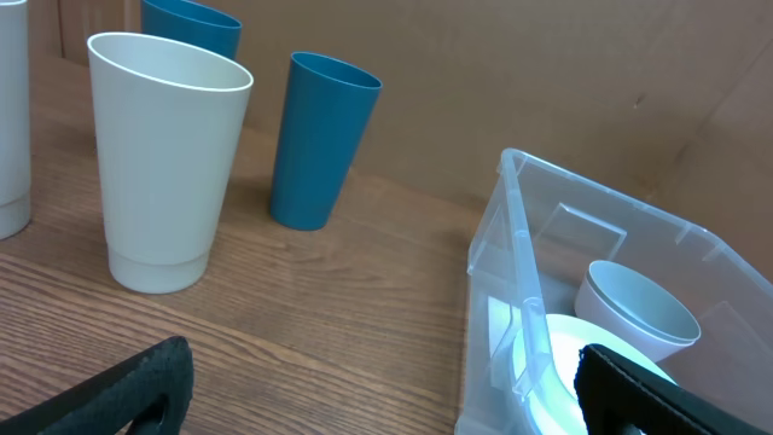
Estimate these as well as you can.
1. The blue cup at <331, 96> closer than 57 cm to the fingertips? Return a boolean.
True
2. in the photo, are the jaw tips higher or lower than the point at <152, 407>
Higher
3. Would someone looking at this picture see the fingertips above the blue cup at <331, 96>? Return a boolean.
False
